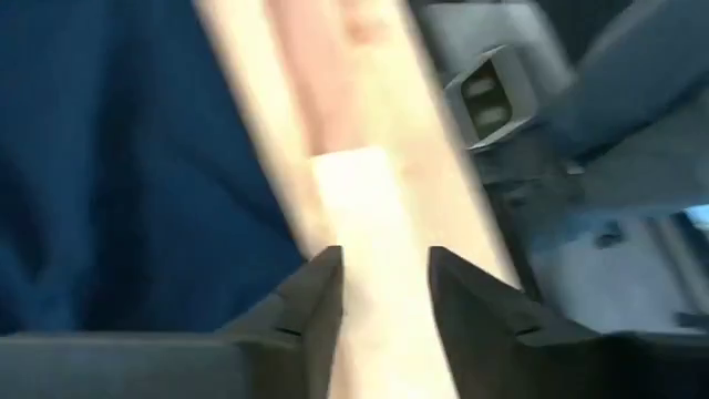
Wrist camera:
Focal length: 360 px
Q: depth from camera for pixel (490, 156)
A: Around 20.5 cm.
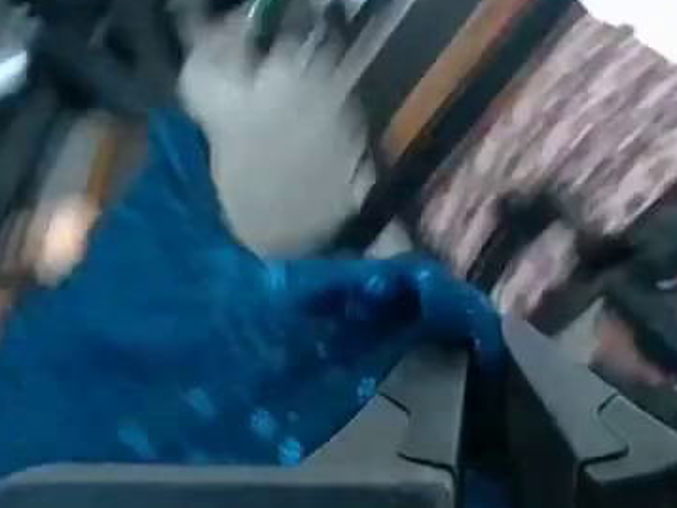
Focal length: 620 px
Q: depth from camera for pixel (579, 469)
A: Around 5.8 cm.
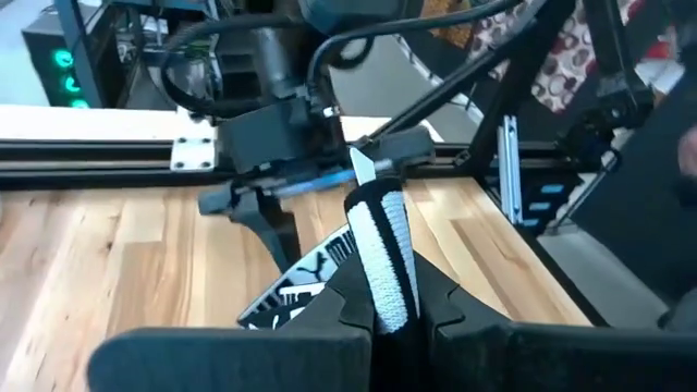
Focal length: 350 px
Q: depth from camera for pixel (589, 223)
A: Around 180.0 cm.
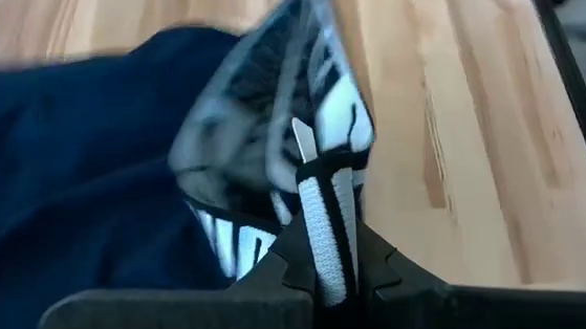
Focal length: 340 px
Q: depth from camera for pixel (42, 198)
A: Around 21.3 cm.
